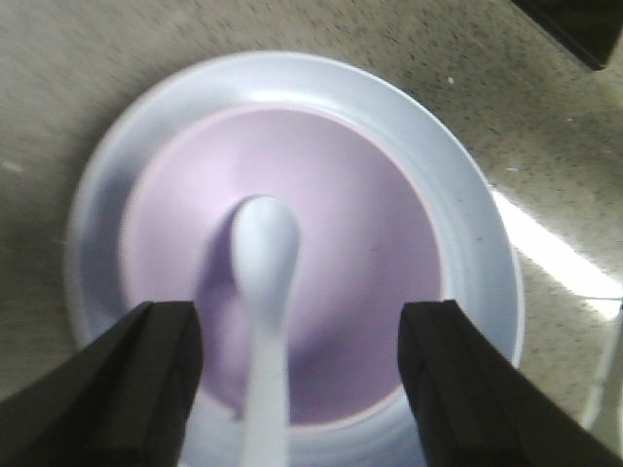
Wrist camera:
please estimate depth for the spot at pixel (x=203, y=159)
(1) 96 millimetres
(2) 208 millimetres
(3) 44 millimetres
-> (2)
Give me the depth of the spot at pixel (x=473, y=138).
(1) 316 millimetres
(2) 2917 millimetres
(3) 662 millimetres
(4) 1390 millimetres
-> (1)
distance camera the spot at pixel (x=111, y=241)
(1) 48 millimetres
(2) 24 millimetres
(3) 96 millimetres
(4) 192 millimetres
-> (4)
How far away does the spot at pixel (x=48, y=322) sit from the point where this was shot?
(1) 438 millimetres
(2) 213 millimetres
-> (2)
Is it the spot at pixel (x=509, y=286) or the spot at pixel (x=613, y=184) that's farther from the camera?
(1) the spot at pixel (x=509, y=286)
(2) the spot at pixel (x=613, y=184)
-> (2)
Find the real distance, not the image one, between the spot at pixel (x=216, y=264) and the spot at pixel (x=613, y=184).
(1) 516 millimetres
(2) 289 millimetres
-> (2)
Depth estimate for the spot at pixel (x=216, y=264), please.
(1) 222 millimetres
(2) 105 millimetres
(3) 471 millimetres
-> (1)
